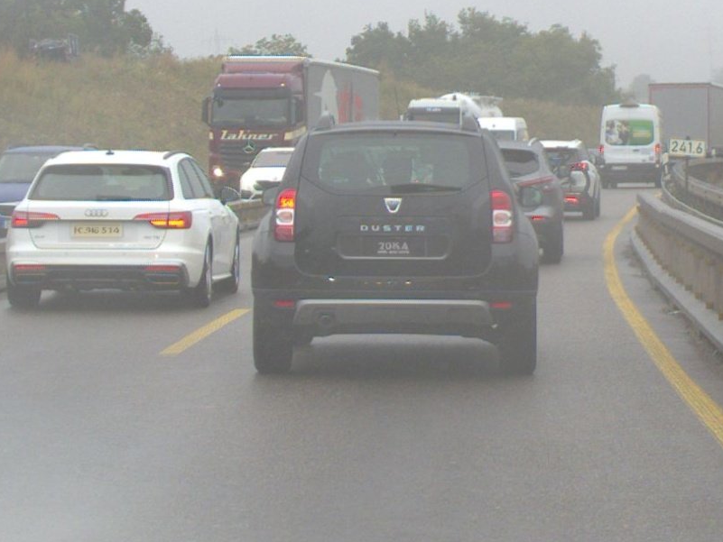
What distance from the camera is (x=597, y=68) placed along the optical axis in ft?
45.0

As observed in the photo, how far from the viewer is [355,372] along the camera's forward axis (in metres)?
18.7

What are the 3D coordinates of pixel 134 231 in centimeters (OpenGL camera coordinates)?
(-194, 34, -2648)

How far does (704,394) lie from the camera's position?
1367cm

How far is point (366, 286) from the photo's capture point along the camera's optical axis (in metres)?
18.8

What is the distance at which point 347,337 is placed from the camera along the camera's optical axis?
19.1 meters

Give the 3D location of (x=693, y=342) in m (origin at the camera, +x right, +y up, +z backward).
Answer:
(1.46, -0.31, -13.59)

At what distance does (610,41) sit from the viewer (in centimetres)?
1357

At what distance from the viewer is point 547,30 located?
44.6 ft

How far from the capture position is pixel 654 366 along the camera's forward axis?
13603 millimetres

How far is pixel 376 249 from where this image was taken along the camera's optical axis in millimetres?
18567
